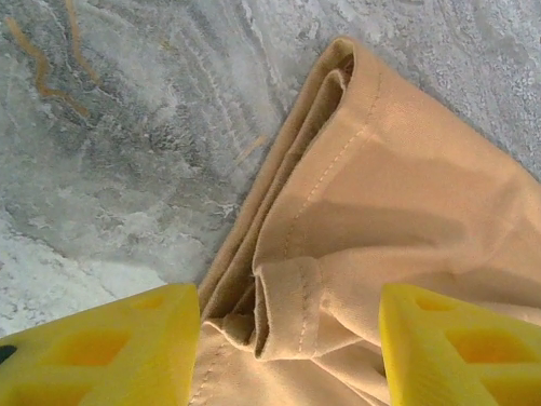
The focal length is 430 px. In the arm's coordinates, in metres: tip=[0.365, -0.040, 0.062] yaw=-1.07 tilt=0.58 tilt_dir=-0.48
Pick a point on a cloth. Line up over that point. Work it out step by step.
Cloth: pixel (377, 190)
Going straight down, the gripper lands at: (221, 243)
Gap right in the picture: about 0.056 m
Gap up in the picture: about 0.011 m
Picture right, in the arm's axes = (cos(yaw), sin(yaw)) = (cos(-1.07), sin(-1.07)) = (0.480, -0.877)
Picture up, in the arm's axes = (-sin(yaw), cos(yaw)) = (0.877, 0.480)
Move = gap right * picture right + gap up * picture up = 0.056 * (0.480, -0.877) + 0.011 * (0.877, 0.480) = (0.037, -0.044) m
Target = tip + move = (0.365, -0.040) + (0.037, -0.044) = (0.402, -0.084) m
Length of the move = sqrt(0.037^2 + (-0.044)^2) = 0.057 m
Already lined up (within 0.02 m)? 0.057 >= 0.02, so no
